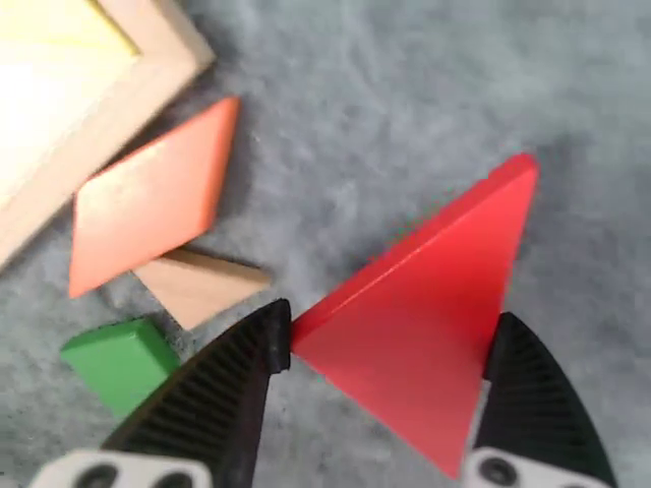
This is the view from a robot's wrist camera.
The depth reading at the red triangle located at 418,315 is 11 cm.
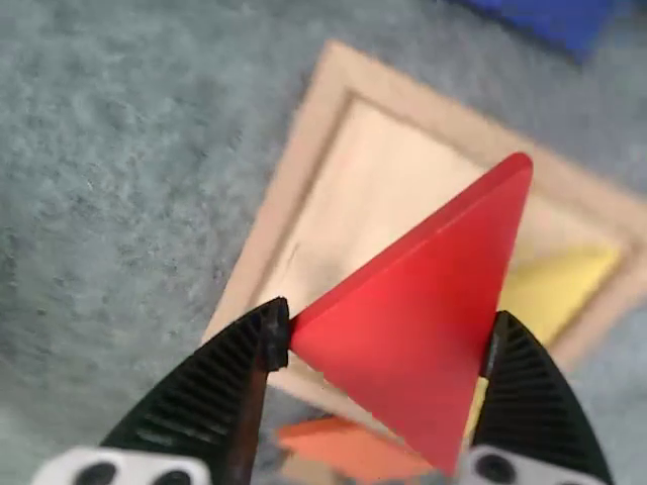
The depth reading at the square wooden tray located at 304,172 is 15 cm.
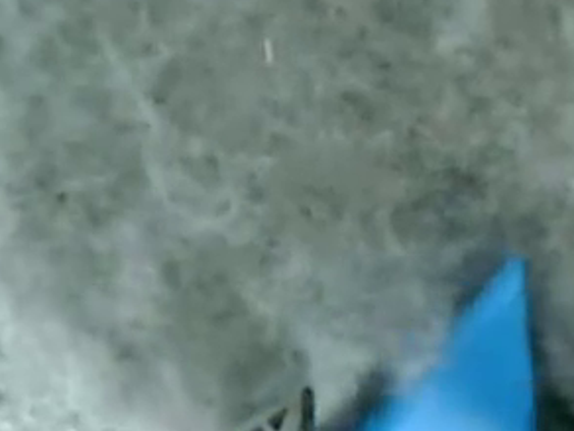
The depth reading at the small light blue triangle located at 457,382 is 11 cm.
